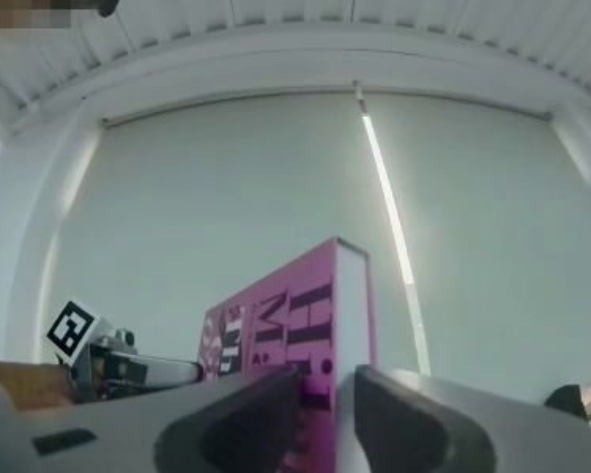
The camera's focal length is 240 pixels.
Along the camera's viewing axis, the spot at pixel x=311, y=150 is 1131mm out.
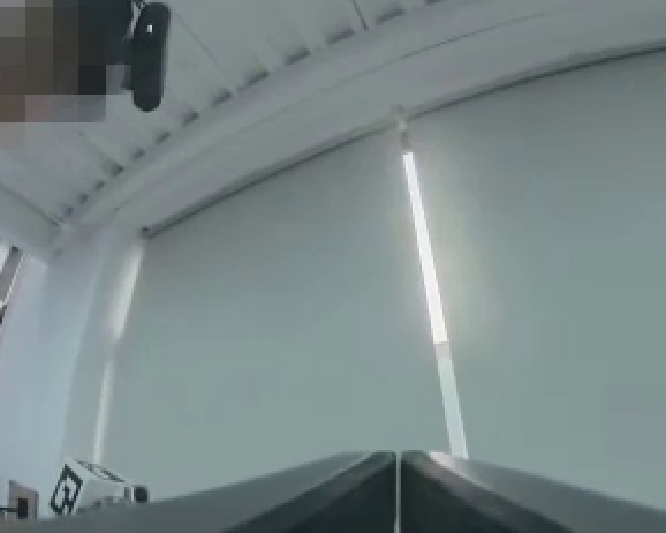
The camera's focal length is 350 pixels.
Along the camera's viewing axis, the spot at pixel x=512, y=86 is 1350mm out.
